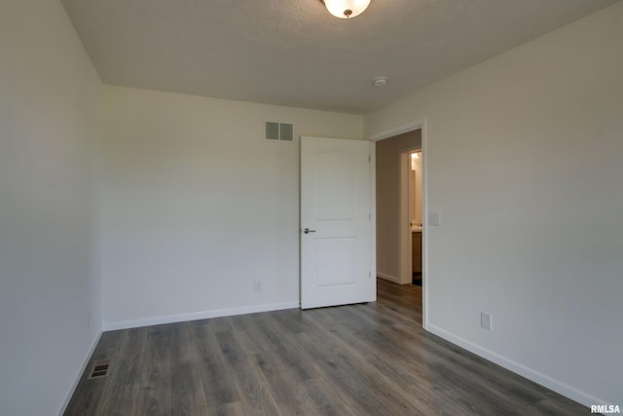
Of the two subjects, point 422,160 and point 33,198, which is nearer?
point 33,198

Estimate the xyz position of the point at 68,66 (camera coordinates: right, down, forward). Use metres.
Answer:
(-1.57, -0.91, 2.04)

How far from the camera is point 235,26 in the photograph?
2102mm

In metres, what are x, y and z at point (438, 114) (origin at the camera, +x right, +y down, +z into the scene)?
(1.21, -0.89, 3.02)

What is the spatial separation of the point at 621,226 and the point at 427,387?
1534mm

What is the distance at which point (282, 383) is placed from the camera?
223 cm

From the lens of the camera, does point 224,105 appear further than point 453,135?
Yes

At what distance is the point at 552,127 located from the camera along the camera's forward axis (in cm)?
215

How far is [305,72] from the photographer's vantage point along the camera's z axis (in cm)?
282

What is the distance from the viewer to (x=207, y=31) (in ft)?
7.09

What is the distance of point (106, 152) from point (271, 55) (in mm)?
1941

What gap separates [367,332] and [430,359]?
69cm

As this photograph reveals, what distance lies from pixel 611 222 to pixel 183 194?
351 centimetres

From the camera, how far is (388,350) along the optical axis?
2725 millimetres

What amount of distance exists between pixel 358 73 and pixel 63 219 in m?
2.51

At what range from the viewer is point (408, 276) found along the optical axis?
16.6 feet

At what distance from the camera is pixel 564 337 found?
2076 mm

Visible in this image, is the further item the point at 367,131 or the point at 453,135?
the point at 367,131

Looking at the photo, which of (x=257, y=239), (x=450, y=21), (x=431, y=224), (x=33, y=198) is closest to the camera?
(x=33, y=198)

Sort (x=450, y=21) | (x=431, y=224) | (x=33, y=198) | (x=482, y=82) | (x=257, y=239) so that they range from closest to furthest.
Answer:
(x=33, y=198)
(x=450, y=21)
(x=482, y=82)
(x=431, y=224)
(x=257, y=239)

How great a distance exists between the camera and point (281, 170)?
151 inches

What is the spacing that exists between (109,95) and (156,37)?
4.15 ft

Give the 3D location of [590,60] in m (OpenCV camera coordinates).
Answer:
(1.72, -0.91, 1.96)
